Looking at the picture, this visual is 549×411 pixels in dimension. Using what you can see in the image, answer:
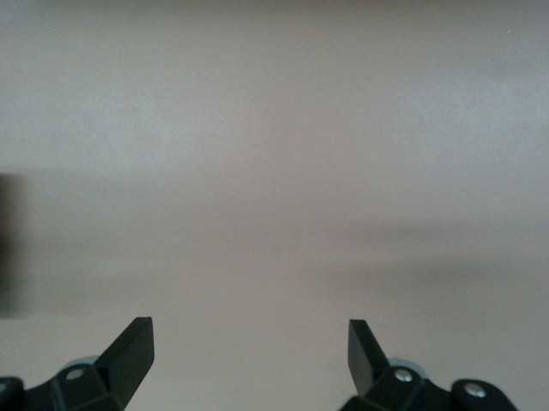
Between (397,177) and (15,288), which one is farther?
(15,288)

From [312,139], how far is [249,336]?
0.349 metres

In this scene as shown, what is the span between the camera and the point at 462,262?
0.547m

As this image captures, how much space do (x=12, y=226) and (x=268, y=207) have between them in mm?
432

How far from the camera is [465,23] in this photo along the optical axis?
0.499 metres

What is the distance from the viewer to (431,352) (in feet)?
1.862

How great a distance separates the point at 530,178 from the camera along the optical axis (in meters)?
0.527

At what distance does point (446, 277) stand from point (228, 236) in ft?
1.210

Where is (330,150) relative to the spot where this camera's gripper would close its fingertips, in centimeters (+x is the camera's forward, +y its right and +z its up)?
(36.3, 9.6, 15.0)

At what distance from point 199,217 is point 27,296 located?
335 mm

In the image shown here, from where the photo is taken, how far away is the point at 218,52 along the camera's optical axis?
510 millimetres

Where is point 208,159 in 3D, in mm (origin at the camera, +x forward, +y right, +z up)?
(531, -110, 76)

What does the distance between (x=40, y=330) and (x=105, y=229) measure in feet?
0.733

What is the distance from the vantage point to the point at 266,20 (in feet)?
1.651

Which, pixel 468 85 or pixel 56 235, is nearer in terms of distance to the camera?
pixel 468 85

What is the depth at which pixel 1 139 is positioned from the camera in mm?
533

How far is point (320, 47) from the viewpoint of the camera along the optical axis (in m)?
0.507

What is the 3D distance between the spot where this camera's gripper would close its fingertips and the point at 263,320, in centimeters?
42.4

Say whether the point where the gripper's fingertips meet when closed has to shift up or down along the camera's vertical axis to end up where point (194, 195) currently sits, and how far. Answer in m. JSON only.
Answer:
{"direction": "up", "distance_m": 0.078}

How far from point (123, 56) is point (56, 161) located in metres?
0.202

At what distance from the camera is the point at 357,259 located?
1.800 ft

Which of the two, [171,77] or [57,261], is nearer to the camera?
[171,77]

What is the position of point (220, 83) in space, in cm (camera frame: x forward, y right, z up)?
(51.6, -8.8, 19.3)

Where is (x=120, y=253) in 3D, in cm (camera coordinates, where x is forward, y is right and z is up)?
(55.4, -26.2, -7.8)

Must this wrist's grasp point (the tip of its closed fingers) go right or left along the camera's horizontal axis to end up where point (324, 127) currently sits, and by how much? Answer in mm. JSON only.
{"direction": "right", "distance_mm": 86}
